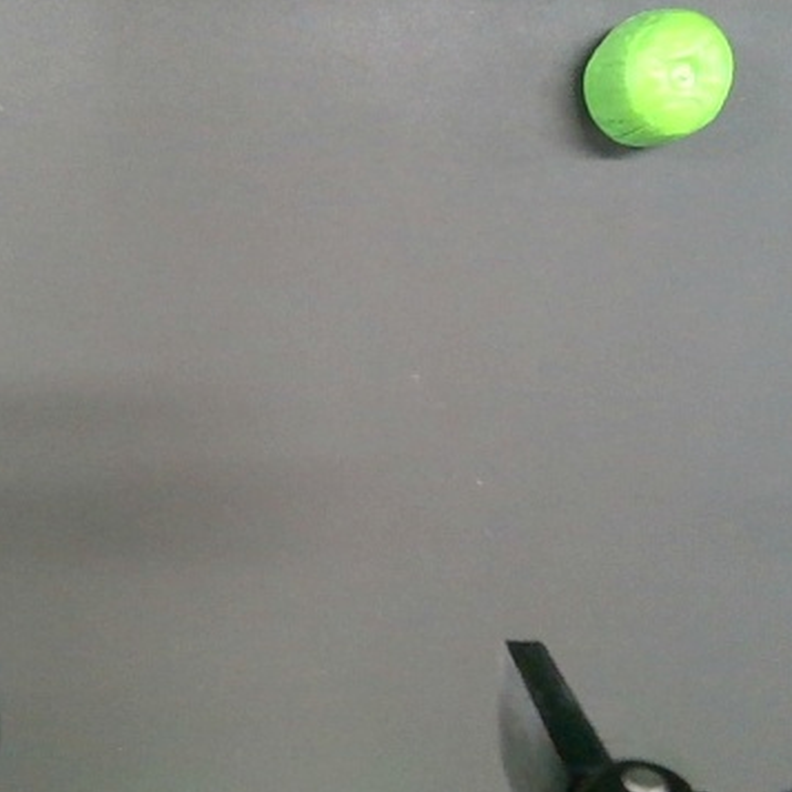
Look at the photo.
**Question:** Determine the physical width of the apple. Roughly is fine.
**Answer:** 8 cm

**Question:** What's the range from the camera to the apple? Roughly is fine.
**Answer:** 45 cm

